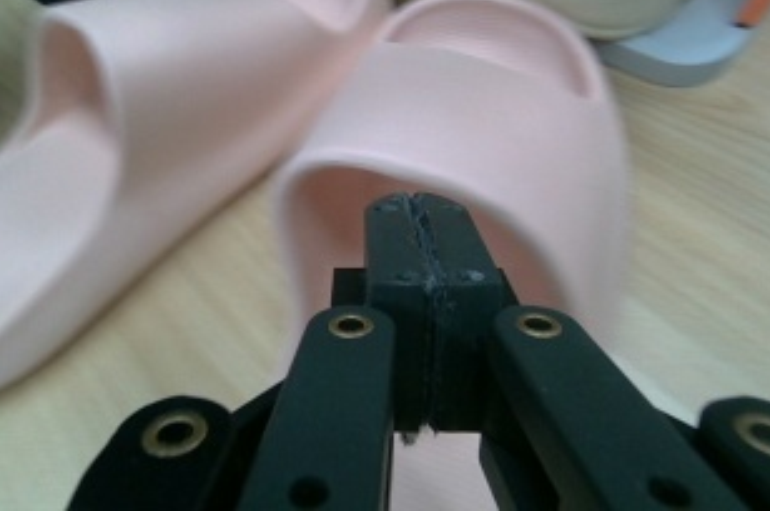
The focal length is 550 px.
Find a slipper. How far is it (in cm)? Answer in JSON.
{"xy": [186, 71], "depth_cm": 18.2}
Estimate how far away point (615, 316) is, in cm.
17.6
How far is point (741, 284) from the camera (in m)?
0.177
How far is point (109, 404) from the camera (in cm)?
20.1
